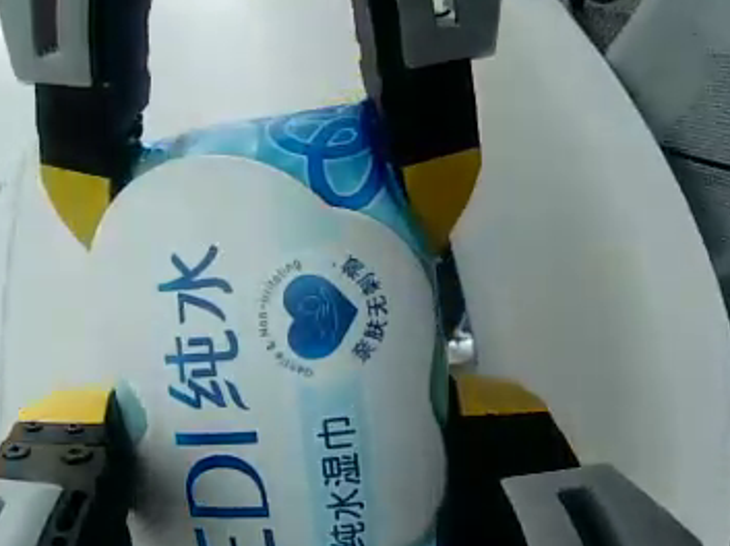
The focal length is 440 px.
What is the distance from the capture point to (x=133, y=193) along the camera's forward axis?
0.296 feet

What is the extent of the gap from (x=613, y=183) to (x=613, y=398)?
0.144 metres

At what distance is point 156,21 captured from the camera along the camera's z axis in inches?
14.84

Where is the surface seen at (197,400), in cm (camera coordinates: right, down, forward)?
(-3.3, 2.8, 8.4)

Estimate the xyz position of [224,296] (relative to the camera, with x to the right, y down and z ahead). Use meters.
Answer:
(-0.029, 0.005, 0.088)

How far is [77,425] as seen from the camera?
7.4 centimetres

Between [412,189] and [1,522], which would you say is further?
[412,189]

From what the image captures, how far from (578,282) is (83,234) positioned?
267 millimetres

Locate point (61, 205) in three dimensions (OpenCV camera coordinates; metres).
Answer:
(-0.076, -0.015, 0.091)

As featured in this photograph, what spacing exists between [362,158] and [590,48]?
33.1 cm

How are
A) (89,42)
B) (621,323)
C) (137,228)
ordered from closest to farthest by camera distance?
(89,42), (137,228), (621,323)

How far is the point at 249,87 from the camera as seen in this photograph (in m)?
0.331

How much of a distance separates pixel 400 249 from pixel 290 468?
5.1cm

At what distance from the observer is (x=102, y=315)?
8.6cm

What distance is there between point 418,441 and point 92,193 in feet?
0.309

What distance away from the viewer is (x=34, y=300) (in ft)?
0.953

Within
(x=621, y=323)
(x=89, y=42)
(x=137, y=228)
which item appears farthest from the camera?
(x=621, y=323)

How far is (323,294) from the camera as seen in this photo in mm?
89

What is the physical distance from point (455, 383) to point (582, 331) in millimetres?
184

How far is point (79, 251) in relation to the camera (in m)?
0.301

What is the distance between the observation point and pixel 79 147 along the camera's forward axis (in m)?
0.082

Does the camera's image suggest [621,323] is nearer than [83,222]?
No
